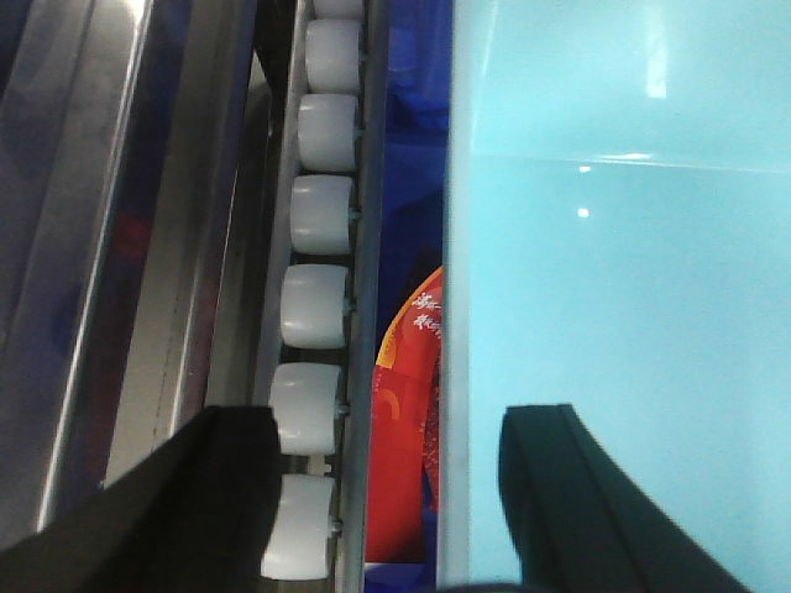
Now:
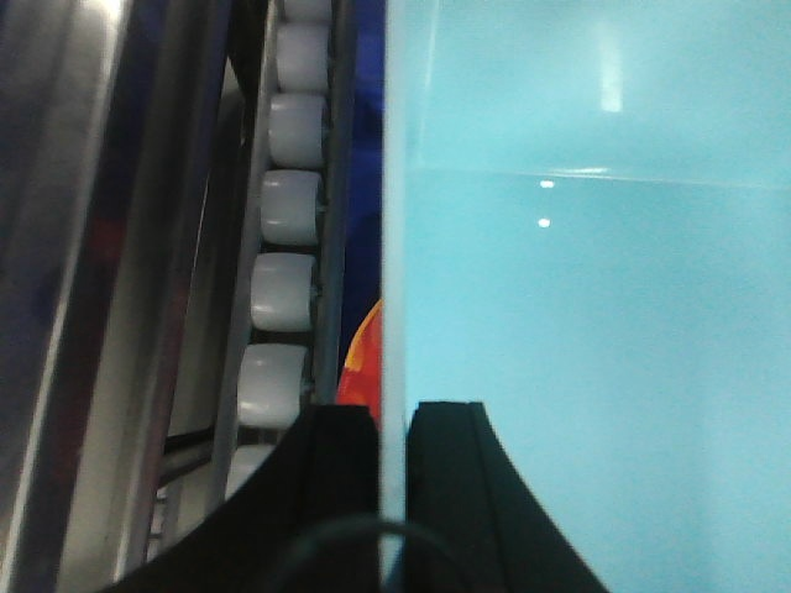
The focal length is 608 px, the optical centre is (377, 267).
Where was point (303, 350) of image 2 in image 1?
[336, 370]
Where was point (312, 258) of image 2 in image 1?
[344, 269]
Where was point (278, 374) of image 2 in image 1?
[310, 397]
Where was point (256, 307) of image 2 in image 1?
[286, 323]
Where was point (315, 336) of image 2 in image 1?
[349, 354]
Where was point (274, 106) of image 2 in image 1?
[304, 108]
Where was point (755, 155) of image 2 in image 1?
out of view
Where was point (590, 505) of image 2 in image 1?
hidden
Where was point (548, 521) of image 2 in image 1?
on the gripper
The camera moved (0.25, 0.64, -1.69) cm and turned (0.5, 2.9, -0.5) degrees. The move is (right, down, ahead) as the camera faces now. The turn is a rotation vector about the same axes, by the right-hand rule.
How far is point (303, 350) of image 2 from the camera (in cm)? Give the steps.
Same point in image 1: (336, 370)
Lens distortion: small
Without the rotation = (336, 370) rotated by (-0.5, -2.9, 0.5) degrees = (304, 375)
Parallax in y = 375 - 350 = 25 px
Pixels from centre = 375 - 267 = 108 px
Depth = (focal length · move down - pixels from centre · move ahead) / parallax = (608 · 0.64 - 108 · (-1.69)) / 25 = (389.12 - (-182.52)) / 25 = 571.64 / 25 = 22.9 cm
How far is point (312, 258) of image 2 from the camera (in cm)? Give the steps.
Same point in image 1: (344, 269)
Lens distortion: small
Without the rotation = (344, 269) rotated by (-0.5, -2.9, 0.5) degrees = (313, 274)
Parallax in y = 274 - 258 = 16 px
Pixels from centre = 274 - 267 = 7 px
Depth = (focal length · move down - pixels from centre · move ahead) / parallax = (608 · 0.64 - 7 · (-1.69)) / 16 = (389.12 - (-11.83)) / 16 = 400.95 / 16 = 25.1 cm
